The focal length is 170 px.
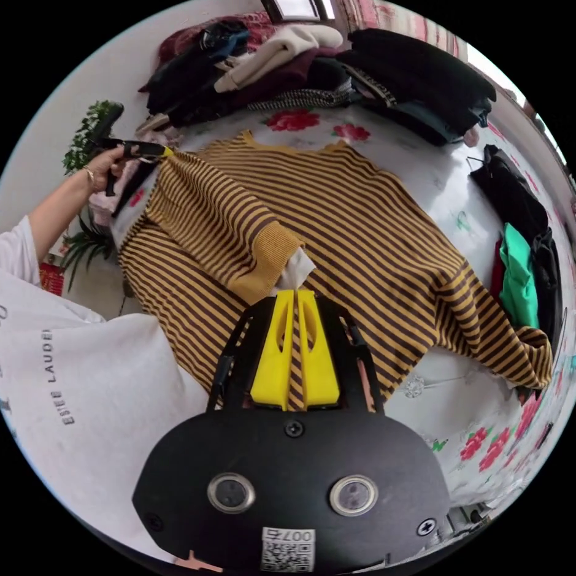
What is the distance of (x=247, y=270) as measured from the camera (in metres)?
0.194

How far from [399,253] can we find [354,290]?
0.073m

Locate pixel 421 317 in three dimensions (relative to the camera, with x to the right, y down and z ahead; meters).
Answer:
(0.145, 0.030, 0.153)

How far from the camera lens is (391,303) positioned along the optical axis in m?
0.167

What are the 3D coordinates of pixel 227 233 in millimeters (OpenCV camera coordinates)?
(-78, -71, 208)

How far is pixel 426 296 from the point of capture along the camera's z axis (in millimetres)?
155

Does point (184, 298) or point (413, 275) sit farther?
point (184, 298)

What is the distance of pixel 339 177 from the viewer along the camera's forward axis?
0.691ft

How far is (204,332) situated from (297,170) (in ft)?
0.874

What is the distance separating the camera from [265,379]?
63 millimetres

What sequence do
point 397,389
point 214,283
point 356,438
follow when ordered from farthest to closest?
point 214,283 > point 397,389 > point 356,438

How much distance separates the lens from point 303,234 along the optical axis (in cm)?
20.3

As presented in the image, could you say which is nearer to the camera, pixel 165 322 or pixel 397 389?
pixel 397 389

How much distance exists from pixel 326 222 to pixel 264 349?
17.4 cm

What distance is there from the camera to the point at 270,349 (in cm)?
7.6

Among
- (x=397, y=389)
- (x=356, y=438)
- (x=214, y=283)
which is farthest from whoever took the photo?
(x=214, y=283)

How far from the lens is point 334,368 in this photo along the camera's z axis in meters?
0.066

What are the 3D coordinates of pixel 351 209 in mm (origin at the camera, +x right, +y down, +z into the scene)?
(80, -99, 198)

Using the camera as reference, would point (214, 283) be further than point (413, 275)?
Yes

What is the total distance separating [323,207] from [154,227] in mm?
319

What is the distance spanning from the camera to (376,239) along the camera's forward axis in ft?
0.604

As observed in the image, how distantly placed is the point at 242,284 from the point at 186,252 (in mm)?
128

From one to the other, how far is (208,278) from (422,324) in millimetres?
266
